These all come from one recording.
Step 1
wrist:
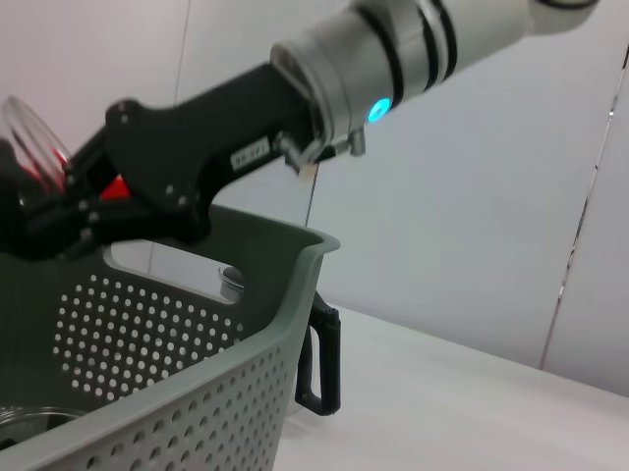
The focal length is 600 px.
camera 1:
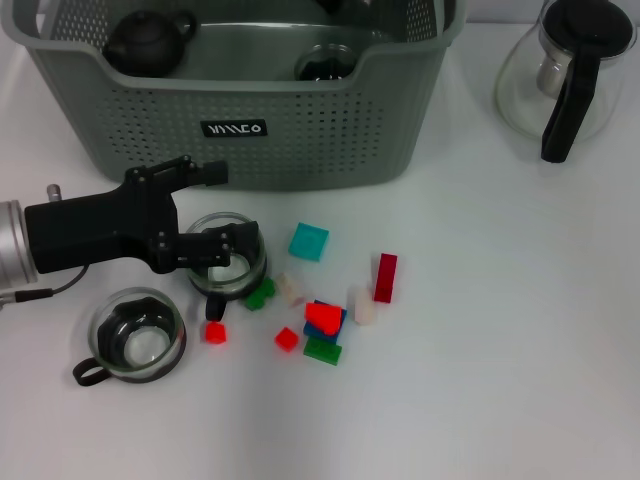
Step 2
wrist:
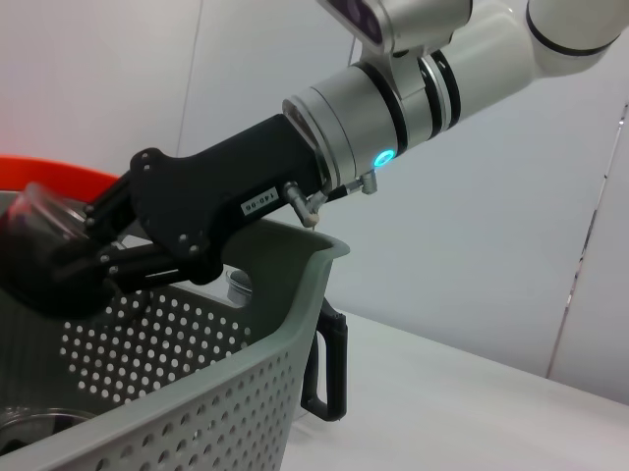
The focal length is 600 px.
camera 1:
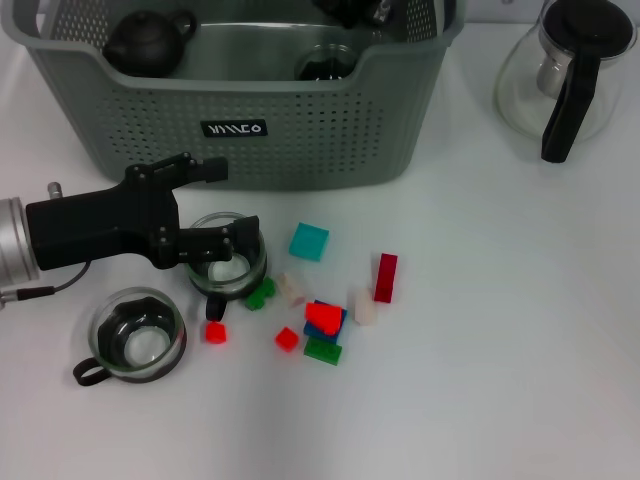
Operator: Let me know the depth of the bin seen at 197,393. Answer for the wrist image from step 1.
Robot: The camera is 0.222 m from the bin seen at 197,393.
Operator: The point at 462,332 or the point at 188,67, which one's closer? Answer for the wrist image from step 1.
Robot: The point at 188,67, I think.
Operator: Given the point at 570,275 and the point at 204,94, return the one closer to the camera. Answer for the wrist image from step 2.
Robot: The point at 204,94 is closest.
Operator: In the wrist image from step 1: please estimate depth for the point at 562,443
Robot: 0.604 m, roughly.
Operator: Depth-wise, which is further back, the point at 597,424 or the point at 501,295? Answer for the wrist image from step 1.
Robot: That's the point at 501,295.
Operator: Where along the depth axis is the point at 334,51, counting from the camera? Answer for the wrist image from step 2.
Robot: Maybe 0.837 m.
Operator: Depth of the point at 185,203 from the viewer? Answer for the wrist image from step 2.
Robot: 0.313 m, roughly.
